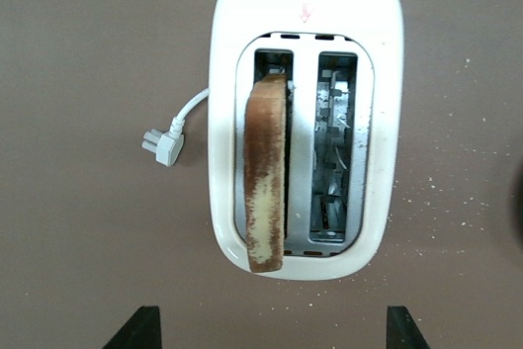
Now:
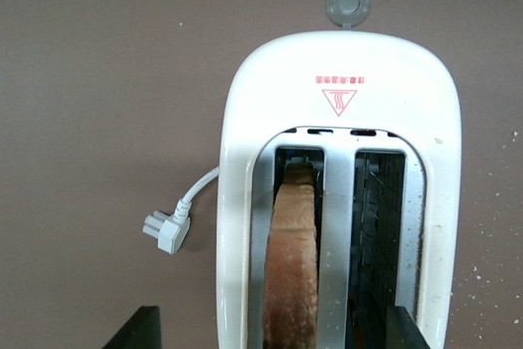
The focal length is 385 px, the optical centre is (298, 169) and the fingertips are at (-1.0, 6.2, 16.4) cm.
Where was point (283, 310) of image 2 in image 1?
[257, 143]
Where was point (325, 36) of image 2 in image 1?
out of view
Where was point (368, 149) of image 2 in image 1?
[329, 52]
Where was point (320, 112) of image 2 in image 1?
[290, 19]
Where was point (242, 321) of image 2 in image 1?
[229, 193]
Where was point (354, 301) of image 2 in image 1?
[319, 189]
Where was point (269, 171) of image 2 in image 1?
[249, 70]
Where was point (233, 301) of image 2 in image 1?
[222, 174]
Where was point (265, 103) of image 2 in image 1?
[245, 11]
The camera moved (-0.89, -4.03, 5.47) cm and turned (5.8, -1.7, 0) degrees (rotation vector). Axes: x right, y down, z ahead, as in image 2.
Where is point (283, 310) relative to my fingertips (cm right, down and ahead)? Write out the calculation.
In image 1: (257, 143)
Lens distortion: small
Without the rotation = (257, 143) rotated by (-5.8, 1.7, 0) degrees = (269, 182)
Shift in y = 182 − 310 = -128 px
Pixels from centre = 182 − 169 = 13 px
Depth = (focal length × move down − pixels from centre × move ahead) / shift = (385 × (-4.03) − 13 × 5.47) / (-128) = (-1551.55 − 71.11) / (-128) = -1622.66 / (-128) = 12.7 cm
Right of the camera = (x − centre x) × depth / focal length = (283 − 298) × 12.7 / 385 = -0.5 cm
Down from the camera = (y − centre y) × depth / focal length = (310 − 169) × 12.7 / 385 = 4.7 cm
From the fingertips = (right, down, depth) − fingertips = (-0.5, 4.7, 12.7) − (-1.0, 6.2, 16.4) = (0.5, -1.5, -3.7) cm
Between the fingers? no
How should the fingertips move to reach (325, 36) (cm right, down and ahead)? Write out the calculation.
In image 1: out of view, so can't triangulate
Depth by eye ≈ 19.2 cm
Right of the camera = (x − centre x) × depth / focal length = (325 − 298) × 19.2 / 385 = 1.3 cm
Down from the camera = (y − centre y) × depth / focal length = (36 − 169) × 19.2 / 385 = -6.6 cm
From the fingertips = (right, down, depth) − fingertips = (1.3, -6.6, 19.2) − (-1.0, 6.2, 16.4) = (2.3, -12.8, 2.8) cm
Between the fingers? no
